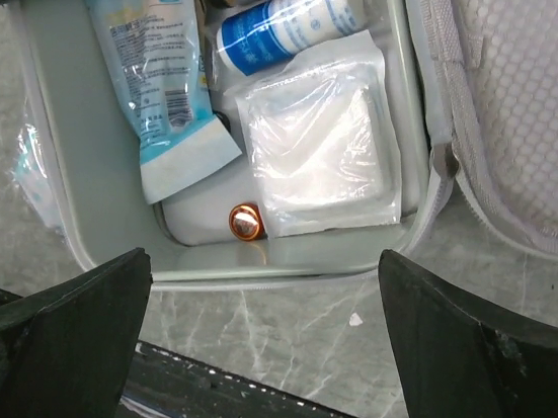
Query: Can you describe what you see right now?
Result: An open grey container on a grey marbled surface holds a blue and white pouch, a blue and white cylinder, a clear packet with white contents and a small shiny copper-coloured item, with two dark gripper fingers at the bottom of the view.
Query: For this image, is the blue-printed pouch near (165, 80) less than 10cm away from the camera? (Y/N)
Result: N
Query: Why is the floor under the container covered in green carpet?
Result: It isn't; it's a grey, marble-patterned surface.
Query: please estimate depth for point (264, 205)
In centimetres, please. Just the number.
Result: 25.3
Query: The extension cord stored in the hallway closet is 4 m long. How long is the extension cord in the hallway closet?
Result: 4 m
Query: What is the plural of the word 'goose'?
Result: Geese
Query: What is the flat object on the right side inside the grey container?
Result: A clear packet with white contents
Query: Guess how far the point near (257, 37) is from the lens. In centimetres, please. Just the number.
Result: 21.9
